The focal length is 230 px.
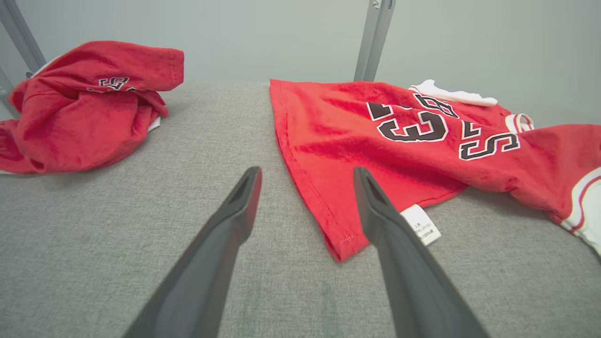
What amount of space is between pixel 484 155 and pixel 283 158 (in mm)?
217

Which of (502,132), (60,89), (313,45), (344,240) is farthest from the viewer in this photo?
(313,45)

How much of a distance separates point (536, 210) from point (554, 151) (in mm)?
83

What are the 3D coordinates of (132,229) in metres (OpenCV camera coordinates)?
(-0.128, 0.052, 0.171)

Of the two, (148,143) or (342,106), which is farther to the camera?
(342,106)

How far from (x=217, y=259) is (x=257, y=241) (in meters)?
0.109

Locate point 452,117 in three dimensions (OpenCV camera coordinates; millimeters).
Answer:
(182, -53, 271)

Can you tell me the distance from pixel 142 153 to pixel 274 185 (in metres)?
0.142

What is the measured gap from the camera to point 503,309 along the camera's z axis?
0.148m

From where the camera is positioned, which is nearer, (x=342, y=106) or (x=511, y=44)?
(x=342, y=106)

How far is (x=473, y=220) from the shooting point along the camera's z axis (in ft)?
0.645

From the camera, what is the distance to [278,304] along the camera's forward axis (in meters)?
0.144

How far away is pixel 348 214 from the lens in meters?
0.188

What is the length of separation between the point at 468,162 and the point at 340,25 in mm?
536

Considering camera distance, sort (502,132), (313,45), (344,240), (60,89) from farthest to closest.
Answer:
(313,45) > (502,132) > (60,89) > (344,240)

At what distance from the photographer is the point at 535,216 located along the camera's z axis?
0.203 m

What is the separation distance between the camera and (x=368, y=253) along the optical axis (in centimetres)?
17.0

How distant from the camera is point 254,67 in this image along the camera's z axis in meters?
0.657

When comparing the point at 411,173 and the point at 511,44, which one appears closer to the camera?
the point at 411,173

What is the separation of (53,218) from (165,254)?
0.340 feet

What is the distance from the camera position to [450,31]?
0.631 metres

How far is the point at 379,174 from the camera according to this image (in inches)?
8.94

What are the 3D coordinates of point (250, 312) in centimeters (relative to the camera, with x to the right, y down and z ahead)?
(-3.1, 9.4, 14.0)
